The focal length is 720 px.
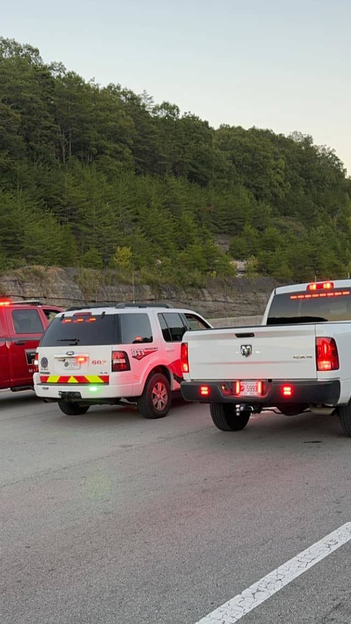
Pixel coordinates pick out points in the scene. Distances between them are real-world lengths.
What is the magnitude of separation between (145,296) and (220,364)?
52.4 meters

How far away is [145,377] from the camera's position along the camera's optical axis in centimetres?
1072

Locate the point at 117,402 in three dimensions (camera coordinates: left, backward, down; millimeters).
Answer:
(868, -10636, 1366)

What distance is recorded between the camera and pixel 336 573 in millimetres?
4202

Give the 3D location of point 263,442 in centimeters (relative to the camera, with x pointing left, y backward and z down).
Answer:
(-105, -850, 157)

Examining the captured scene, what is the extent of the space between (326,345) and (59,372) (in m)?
4.48

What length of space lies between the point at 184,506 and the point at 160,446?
2749 mm

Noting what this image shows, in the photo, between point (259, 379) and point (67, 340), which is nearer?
point (259, 379)

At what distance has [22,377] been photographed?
44.0 feet

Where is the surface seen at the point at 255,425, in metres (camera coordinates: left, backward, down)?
(-1.10, -9.86, 1.58)

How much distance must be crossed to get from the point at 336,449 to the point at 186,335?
89.0 inches

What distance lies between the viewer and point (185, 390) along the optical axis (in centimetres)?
873

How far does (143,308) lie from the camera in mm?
11224

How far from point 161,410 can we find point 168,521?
5.52 metres

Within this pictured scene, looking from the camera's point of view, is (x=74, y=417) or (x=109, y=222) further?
(x=109, y=222)

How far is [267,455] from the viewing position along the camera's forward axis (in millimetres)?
7733

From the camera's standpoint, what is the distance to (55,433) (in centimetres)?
990

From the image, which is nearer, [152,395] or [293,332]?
[293,332]

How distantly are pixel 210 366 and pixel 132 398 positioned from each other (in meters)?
2.38

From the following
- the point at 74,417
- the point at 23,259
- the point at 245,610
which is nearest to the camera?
the point at 245,610

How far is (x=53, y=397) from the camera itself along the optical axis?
10.8 m

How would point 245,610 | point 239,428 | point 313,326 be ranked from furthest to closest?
point 239,428 > point 313,326 > point 245,610

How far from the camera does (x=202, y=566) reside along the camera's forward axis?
440cm
